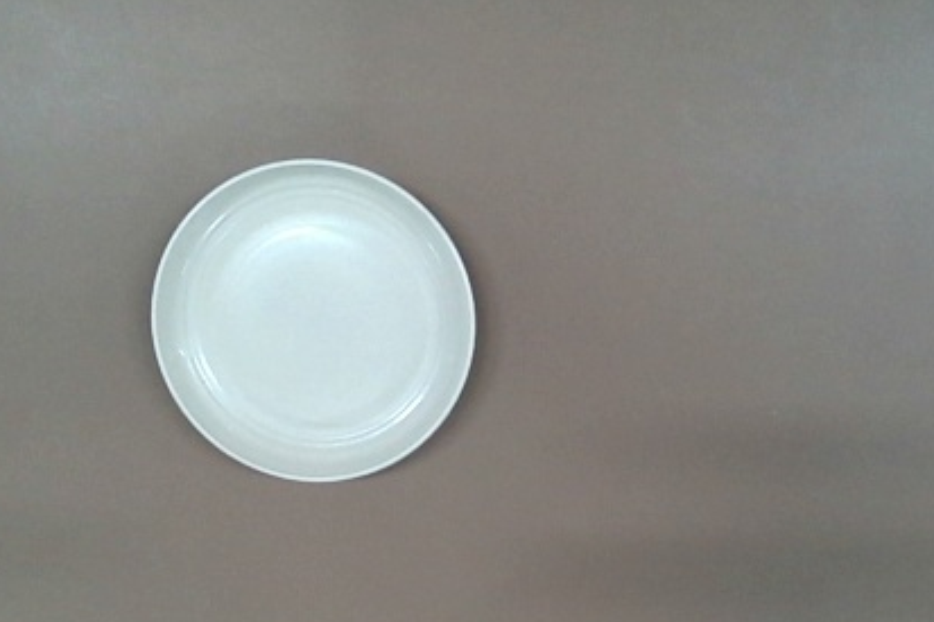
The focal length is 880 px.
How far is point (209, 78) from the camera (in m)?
0.526
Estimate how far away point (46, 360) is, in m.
0.569
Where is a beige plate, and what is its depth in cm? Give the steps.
Location: (313, 320)
Edge pixels: (150, 322), (476, 322)
Apparent size = 476 - 150 = 326 px
True size ~ 20.1 cm
Distance from the camera = focal length * true size / apparent size = 880 * 20.1 / 326 = 54.3 cm
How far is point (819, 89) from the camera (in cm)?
52.9
